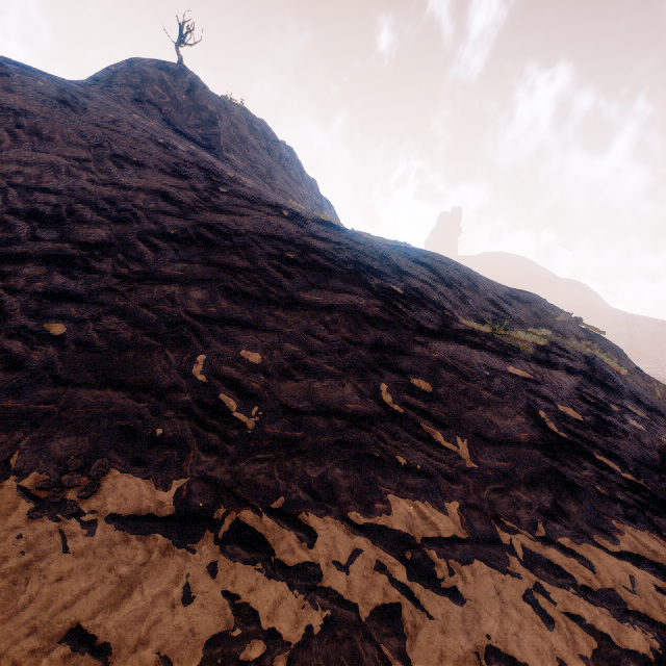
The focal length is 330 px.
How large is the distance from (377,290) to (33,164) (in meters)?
10.3

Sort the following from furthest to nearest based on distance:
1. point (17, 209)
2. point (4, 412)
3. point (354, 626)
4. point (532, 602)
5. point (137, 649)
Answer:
1. point (17, 209)
2. point (4, 412)
3. point (532, 602)
4. point (354, 626)
5. point (137, 649)

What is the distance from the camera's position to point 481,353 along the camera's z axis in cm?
751

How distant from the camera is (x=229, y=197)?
11.2 m

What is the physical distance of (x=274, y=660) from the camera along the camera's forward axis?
2.27 metres

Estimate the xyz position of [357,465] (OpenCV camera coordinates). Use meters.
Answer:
(0.30, 1.64, 4.12)

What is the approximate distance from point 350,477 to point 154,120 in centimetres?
2272

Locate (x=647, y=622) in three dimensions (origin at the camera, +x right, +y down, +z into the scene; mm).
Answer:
(2930, 2698, 3100)

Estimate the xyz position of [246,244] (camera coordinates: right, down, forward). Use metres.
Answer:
(-2.28, -2.33, 8.73)

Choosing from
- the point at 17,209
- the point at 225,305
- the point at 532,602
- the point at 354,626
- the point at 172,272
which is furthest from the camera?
the point at 17,209

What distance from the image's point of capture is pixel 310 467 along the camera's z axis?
3.94m

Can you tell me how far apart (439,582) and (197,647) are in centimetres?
206

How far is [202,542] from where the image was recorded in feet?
9.68

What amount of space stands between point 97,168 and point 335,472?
1151 centimetres

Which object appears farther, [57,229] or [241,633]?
[57,229]

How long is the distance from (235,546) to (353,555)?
1.08m

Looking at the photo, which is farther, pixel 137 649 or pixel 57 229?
pixel 57 229

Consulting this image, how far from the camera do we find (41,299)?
225 inches

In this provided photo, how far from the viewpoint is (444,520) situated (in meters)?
3.65

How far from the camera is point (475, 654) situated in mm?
2564

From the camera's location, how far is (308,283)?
7949 millimetres

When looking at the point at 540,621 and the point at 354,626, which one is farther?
the point at 540,621

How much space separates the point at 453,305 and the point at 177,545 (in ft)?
32.0
